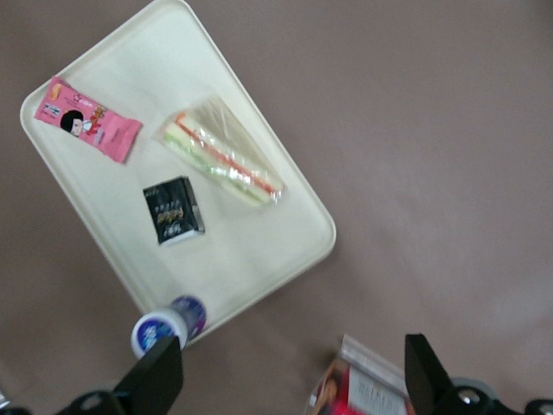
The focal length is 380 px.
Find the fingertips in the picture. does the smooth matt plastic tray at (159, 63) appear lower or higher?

higher

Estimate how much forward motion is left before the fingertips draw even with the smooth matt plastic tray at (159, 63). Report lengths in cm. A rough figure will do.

35 centimetres

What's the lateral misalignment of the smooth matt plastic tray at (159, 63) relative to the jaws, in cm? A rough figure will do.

left 20 centimetres

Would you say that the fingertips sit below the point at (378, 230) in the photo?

yes

